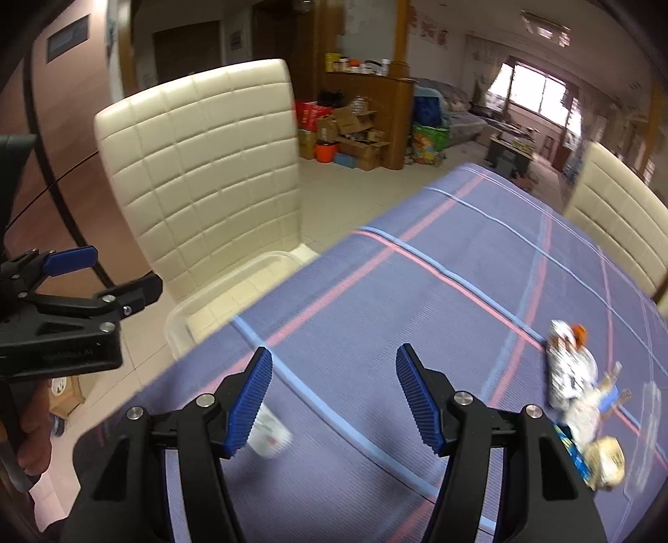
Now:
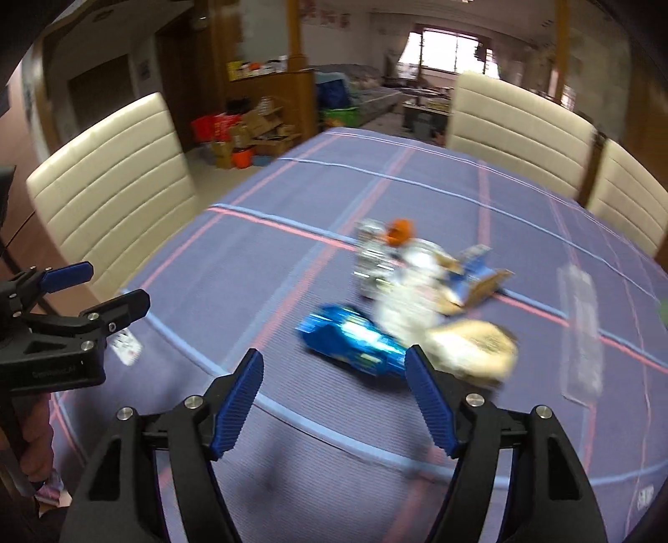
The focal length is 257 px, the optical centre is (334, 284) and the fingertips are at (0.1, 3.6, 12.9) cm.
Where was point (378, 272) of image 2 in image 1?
[575, 393]
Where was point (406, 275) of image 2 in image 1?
[587, 396]
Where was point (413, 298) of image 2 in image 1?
[588, 418]
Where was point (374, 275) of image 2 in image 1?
[571, 394]
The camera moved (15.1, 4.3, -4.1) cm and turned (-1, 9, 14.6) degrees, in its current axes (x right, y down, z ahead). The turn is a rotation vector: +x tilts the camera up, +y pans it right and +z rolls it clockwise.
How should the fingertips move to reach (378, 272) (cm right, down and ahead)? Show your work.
Match in image 1: (575, 393)
Lens distortion: too large to triangulate
Estimated depth ≈ 19.5 cm
Right of the camera = (x - centre x) × depth / focal length = (378 - 334) × 19.5 / 257 = 3.3 cm
Down from the camera = (y - centre y) × depth / focal length = (272 - 284) × 19.5 / 257 = -0.9 cm
Offset = (right, down, depth) - fingertips = (3.3, -0.9, 19.5) - (0.1, 3.6, 12.9) = (3.2, -4.5, 6.6) cm
Is that point where the fingertips would close? no
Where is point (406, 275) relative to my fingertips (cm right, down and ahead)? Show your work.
Match in image 1: (587, 396)
Lens distortion: too large to triangulate
Estimated depth ≈ 19.1 cm
Right of the camera ≈ 5.5 cm
Down from the camera ≈ -0.6 cm
Offset = (right, down, depth) - fingertips = (5.5, -0.6, 19.1) - (0.1, 3.6, 12.9) = (5.4, -4.2, 6.2) cm
Is that point where the fingertips would close? no
